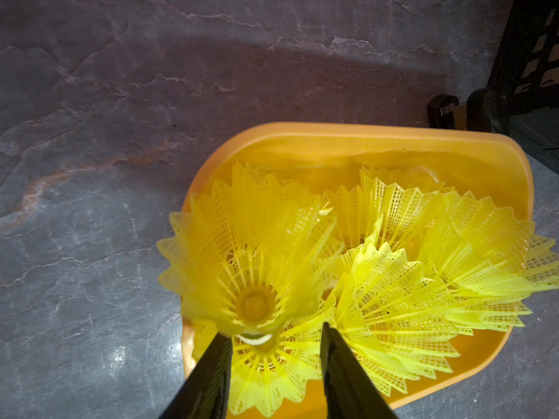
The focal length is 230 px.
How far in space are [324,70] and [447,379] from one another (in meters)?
0.228

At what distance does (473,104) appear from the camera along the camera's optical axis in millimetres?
183

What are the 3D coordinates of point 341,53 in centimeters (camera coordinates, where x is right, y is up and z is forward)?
(4.8, 11.3, 18.1)

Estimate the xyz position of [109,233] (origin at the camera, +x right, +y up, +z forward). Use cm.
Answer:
(-10.6, -1.4, 14.6)

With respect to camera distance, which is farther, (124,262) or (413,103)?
(413,103)

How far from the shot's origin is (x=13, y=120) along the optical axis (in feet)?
0.407

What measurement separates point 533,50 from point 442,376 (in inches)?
10.76

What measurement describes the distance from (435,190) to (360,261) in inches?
2.83

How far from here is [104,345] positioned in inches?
6.01

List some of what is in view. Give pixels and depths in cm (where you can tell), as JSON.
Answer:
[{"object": "blurred shuttlecock", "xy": [252, 286]}, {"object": "box", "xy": [343, 140], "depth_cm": 12.0}]

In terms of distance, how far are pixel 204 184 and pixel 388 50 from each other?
192 millimetres

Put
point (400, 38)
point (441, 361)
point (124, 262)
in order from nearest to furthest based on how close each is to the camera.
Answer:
point (441, 361)
point (124, 262)
point (400, 38)

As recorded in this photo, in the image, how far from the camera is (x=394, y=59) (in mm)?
198

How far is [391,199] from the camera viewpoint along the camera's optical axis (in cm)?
15.3

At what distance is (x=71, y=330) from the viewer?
0.145 metres

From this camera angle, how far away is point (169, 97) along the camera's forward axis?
14.7cm

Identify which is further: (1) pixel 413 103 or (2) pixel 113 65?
(1) pixel 413 103

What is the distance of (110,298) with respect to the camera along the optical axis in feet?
0.494
